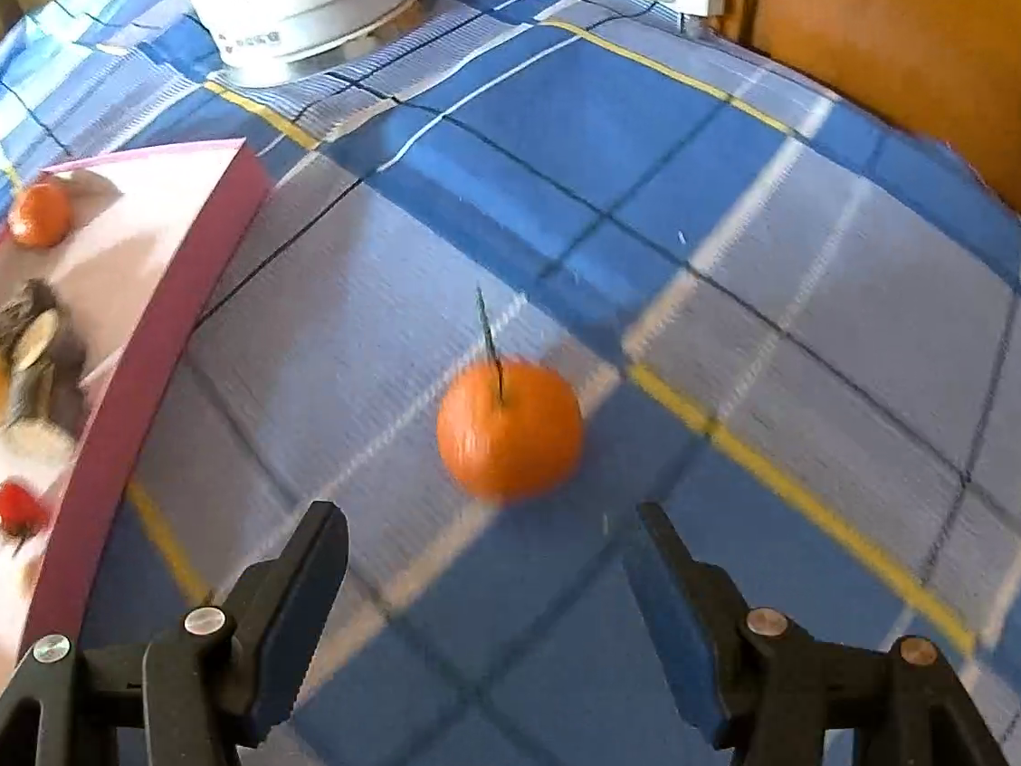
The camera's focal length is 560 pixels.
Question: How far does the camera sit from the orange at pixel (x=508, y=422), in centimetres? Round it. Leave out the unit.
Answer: 14

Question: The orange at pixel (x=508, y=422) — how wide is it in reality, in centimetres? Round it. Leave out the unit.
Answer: 4

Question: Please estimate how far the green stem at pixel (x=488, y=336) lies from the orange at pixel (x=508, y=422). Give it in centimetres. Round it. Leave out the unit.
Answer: 5

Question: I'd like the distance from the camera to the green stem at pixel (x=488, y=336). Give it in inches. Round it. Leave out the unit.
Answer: 7

